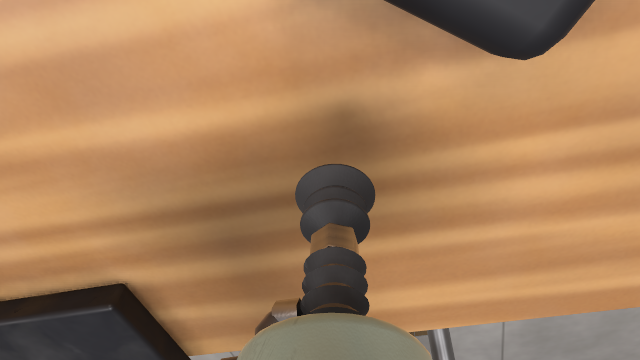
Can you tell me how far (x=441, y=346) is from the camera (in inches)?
36.72

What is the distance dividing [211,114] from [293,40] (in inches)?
2.16

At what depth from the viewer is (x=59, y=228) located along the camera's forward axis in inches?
9.71

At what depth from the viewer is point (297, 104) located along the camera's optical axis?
18.9 cm

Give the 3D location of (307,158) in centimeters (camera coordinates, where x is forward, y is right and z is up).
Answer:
(20.8, -0.7, 1.1)

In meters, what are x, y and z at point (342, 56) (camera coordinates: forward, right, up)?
(0.174, 0.010, 0.054)

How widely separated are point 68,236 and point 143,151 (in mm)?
93

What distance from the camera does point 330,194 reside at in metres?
0.113

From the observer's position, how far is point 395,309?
28.7cm

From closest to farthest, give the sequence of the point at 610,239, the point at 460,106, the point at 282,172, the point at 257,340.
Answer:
the point at 257,340 → the point at 460,106 → the point at 282,172 → the point at 610,239

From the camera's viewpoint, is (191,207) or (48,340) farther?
(48,340)

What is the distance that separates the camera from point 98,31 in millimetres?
171

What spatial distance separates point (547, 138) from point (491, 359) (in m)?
1.936

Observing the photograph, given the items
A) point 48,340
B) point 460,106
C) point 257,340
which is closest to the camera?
point 257,340

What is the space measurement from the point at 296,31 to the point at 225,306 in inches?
8.13

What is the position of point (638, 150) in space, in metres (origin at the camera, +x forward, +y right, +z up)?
(0.199, 0.158, 0.015)

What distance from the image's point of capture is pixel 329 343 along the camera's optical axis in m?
0.065

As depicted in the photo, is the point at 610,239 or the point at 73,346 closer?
the point at 610,239

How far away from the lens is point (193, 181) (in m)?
0.220

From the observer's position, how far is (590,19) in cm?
16.1

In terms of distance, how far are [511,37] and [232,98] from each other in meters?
0.119

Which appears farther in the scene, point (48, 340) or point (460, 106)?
point (48, 340)

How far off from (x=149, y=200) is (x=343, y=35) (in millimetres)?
144
